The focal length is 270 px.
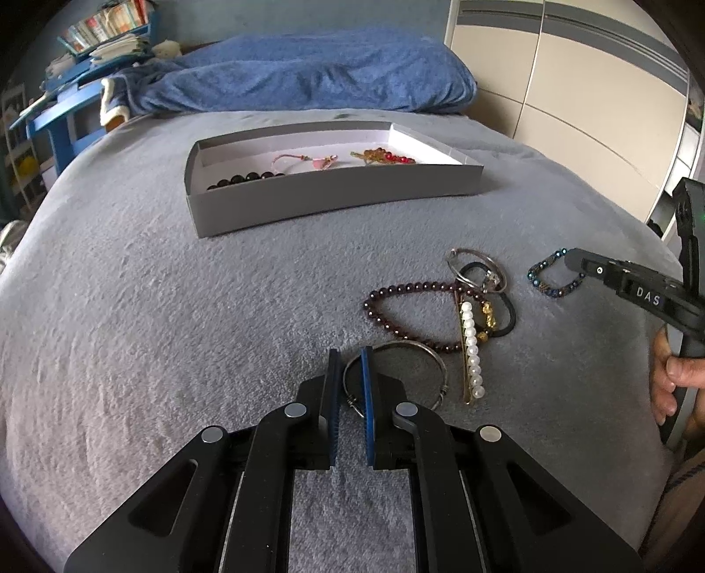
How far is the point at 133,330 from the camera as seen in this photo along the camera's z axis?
0.116m

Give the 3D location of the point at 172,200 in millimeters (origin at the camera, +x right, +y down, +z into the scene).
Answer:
(-180, -90, 216)

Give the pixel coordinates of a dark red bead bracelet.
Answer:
(397, 304)

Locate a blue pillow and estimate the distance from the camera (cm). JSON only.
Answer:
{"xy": [309, 71], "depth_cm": 67.6}

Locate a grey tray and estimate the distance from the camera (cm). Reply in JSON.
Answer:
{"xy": [335, 199], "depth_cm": 20.4}

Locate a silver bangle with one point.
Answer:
(419, 353)

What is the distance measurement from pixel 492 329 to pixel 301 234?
14.0cm

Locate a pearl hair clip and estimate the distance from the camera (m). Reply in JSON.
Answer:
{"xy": [472, 353], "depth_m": 0.123}

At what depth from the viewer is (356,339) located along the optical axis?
0.132 meters

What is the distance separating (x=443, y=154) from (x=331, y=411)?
1.092 feet

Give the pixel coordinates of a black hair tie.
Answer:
(512, 315)

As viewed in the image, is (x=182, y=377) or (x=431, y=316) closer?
(x=182, y=377)

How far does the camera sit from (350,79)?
0.740 meters

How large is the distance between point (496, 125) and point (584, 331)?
1.684 m

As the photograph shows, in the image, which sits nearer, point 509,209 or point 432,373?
point 432,373

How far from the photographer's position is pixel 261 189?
0.169 meters

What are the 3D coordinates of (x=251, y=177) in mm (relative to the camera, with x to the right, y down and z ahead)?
(-96, -108, 230)

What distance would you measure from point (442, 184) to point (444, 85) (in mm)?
837

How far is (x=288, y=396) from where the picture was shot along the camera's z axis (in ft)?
0.351

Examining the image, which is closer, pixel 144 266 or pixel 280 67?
pixel 144 266

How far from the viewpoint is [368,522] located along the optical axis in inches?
2.83

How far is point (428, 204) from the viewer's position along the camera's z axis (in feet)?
0.795

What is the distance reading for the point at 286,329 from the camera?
13.1 centimetres
